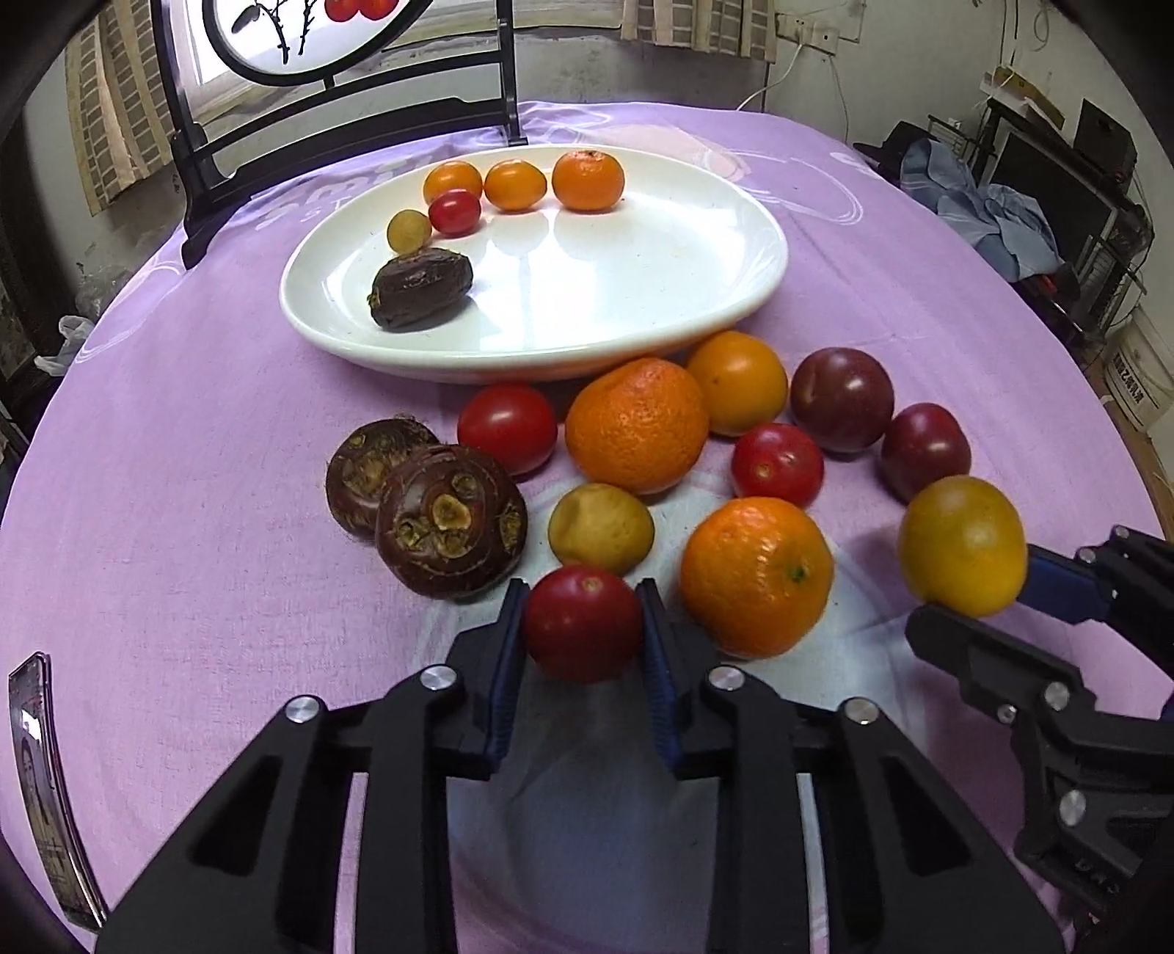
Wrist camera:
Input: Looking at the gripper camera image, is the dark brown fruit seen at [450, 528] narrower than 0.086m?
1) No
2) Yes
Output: 2
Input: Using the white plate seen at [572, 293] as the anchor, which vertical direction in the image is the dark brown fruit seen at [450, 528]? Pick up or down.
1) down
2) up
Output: 1
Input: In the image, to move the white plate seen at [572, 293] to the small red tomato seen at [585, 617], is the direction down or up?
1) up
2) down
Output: 2
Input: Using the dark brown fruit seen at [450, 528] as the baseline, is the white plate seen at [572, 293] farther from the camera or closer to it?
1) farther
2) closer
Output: 1
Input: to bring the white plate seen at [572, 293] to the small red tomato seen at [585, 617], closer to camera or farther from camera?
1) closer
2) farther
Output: 1
